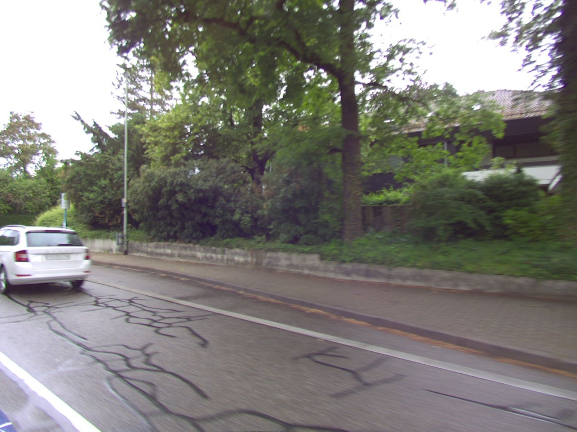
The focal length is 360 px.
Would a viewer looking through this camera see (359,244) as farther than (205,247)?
No

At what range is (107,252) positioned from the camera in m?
7.01

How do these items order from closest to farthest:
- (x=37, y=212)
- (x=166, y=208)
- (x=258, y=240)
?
1. (x=258, y=240)
2. (x=166, y=208)
3. (x=37, y=212)

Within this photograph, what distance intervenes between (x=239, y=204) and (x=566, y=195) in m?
9.30

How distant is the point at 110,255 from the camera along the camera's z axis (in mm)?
7164

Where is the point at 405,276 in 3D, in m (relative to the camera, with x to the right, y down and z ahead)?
(2.73, 1.39, 8.73)

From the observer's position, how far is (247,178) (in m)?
11.9

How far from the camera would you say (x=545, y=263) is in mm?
7415

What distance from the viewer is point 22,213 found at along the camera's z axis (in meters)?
33.1

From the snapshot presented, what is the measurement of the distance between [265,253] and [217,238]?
9.32ft

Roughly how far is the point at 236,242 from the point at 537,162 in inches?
621

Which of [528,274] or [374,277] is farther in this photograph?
[374,277]

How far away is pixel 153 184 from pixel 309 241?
6757 mm

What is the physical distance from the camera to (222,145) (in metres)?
19.3

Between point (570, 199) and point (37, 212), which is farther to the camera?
point (37, 212)

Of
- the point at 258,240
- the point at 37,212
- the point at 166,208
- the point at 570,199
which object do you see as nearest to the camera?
the point at 570,199

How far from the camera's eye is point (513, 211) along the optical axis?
8969mm

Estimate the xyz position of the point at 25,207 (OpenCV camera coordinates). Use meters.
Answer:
(-24.65, -0.82, 31.84)

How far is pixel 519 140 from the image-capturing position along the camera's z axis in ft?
68.0

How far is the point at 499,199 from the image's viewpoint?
32.5ft

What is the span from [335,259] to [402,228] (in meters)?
2.99

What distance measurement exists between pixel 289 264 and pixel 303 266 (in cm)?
49

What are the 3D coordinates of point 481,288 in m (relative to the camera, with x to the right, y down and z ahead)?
(3.95, 1.46, 7.76)
